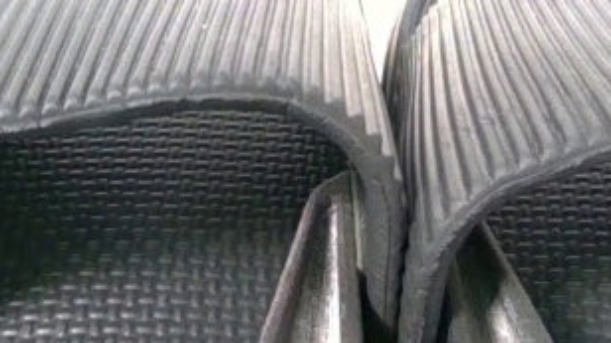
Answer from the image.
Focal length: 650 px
What distance separates the surface at (123, 294) from the camera, in millimetres?
Answer:
117 mm.
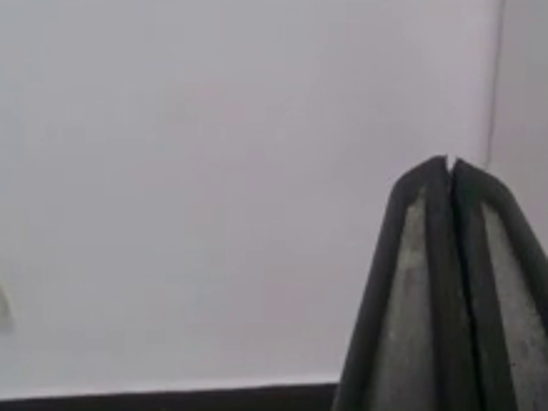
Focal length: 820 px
What distance separates the surface at (28, 106) from the camera, in millimetres?
Answer:
701 mm.
